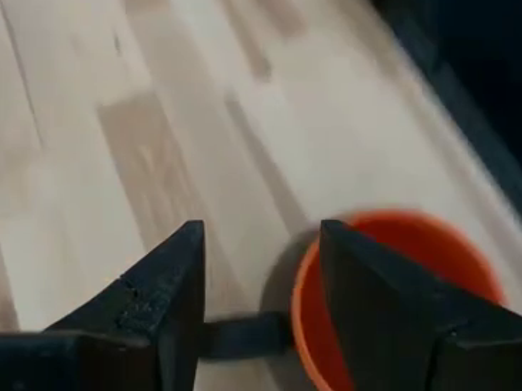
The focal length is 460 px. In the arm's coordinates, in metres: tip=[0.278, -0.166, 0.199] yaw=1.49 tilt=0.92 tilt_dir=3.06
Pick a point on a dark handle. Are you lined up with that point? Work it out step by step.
Dark handle: at (241, 334)
Spot straight below the gripper: (238, 370)
Gap right in the picture ≈ 0.001 m
Gap up in the picture ≈ 0.019 m
Picture right, in the arm's axes = (cos(yaw), sin(yaw)) = (cos(1.49), sin(1.49)) = (0.081, 0.997)
Picture up, in the arm's axes = (-sin(yaw), cos(yaw)) = (-0.997, 0.081)
Move = gap right × picture right + gap up × picture up = 0.001 × (0.081, 0.997) + 0.019 × (-0.997, 0.081) = (-0.019, 0.003) m
New position = tip + move = (0.278, -0.166) + (-0.019, 0.003) = (0.259, -0.163) m
Distance to move = √((-0.019)² + 0.003²) = 0.019 m
Lined up (within 0.02 m)? 0.019 < 0.02, so yes
